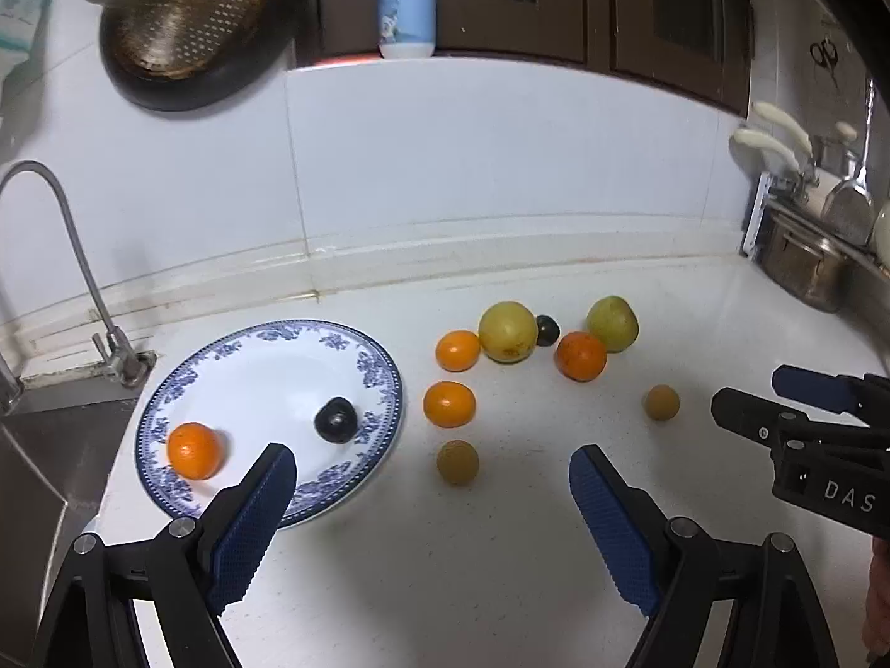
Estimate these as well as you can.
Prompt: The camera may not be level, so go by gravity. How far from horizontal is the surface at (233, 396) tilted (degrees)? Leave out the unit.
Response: 1

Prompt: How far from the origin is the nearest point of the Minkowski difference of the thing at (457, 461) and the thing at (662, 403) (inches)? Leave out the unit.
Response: 5

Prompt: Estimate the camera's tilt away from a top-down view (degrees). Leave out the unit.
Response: 54

